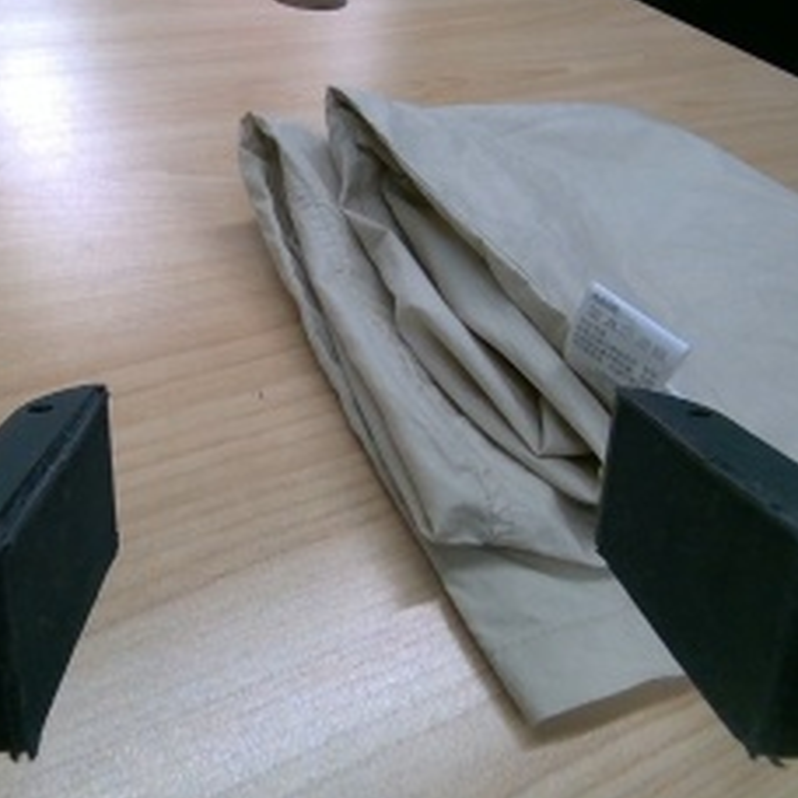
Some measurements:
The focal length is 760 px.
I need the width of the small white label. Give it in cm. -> 2.3 cm
